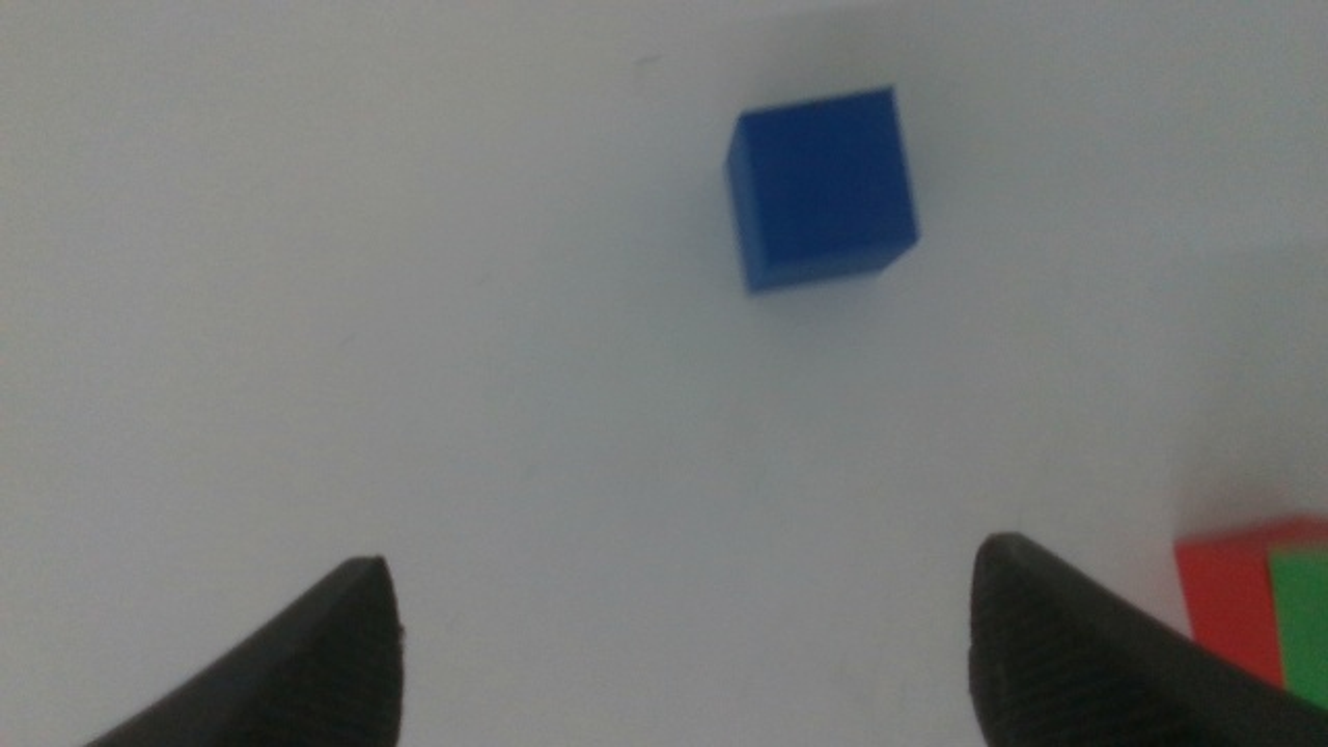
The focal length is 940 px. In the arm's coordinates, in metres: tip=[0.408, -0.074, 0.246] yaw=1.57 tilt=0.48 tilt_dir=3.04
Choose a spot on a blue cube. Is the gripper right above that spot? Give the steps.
Blue cube: pixel (818, 173)
Where the gripper would land: (648, 533)
Offset right in the picture ≈ 0.055 m
Offset up in the picture ≈ 0.112 m
Picture right, in the arm's axes = (cos(yaw), sin(yaw)) = (cos(1.57), sin(1.57)) = (0.001, 1.000)
Picture up, in the arm's axes = (-sin(yaw), cos(yaw)) = (-1.000, 0.001)
Move = offset right * picture right + offset up * picture up = 0.055 * (0.001, 1.000) + 0.112 * (-1.000, 0.001) = (-0.112, 0.055) m
Target = tip + move = (0.408, -0.074) + (-0.112, 0.055) = (0.296, -0.019) m
Length of the move = sqrt((-0.112)^2 + 0.055^2) = 0.125 m
Lined up (within 0.02 m)? 0.125 >= 0.02, so no
